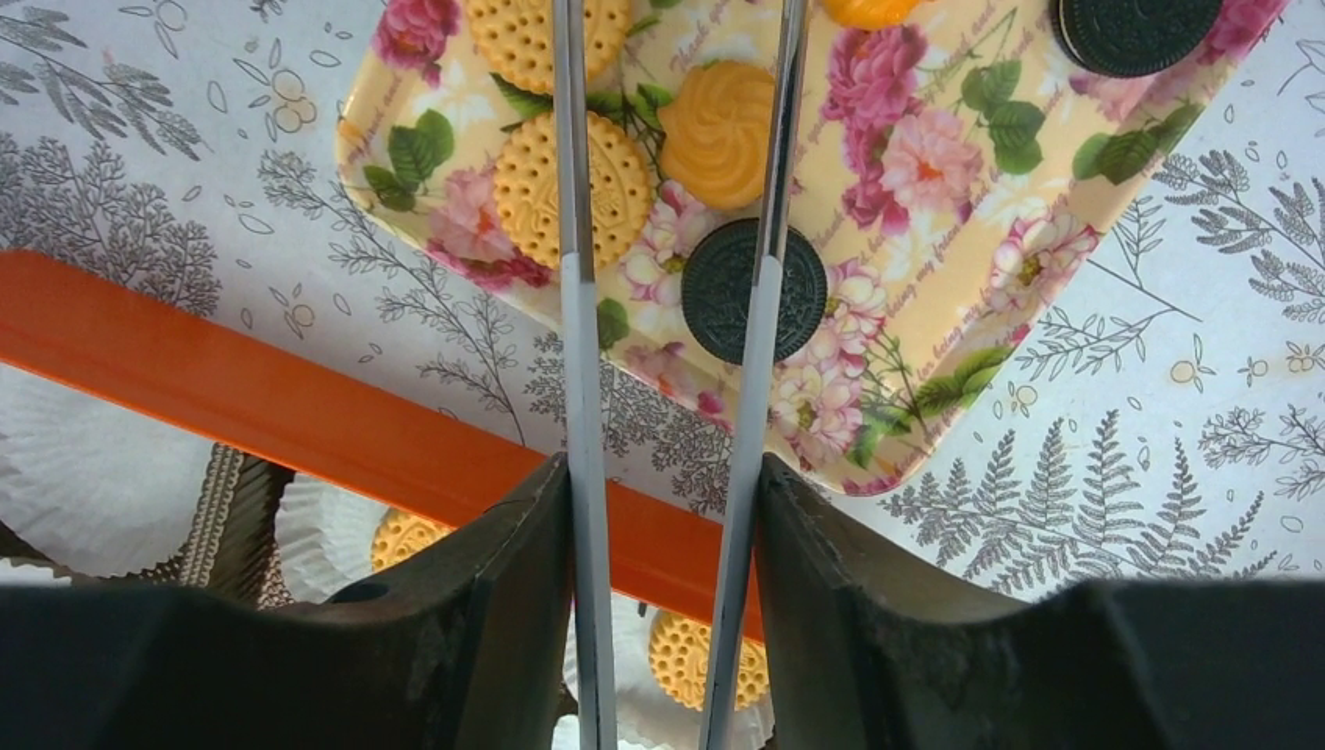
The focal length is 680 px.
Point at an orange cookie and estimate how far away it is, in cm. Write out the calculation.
Location: (714, 121)
Edge pixels: (705, 203), (720, 62)
Apparent size = sqrt((720 - 705)**2 + (203 - 62)**2) = 142 px
Physical size ~ 4.0 cm
Distance = focal length * physical size / apparent size = 680 * 4.0 / 142 = 19.2 cm
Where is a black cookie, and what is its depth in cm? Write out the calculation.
Location: (1124, 38)
Edge pixels: (1058, 39), (1203, 39)
Apparent size = 1203 - 1058 = 145 px
Physical size ~ 4.0 cm
Distance = focal length * physical size / apparent size = 680 * 4.0 / 145 = 18.8 cm
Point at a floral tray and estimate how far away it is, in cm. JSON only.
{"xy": [982, 149], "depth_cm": 21.0}
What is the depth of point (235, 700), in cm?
3.6
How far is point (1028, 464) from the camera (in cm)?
24.8
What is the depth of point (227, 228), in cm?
21.8
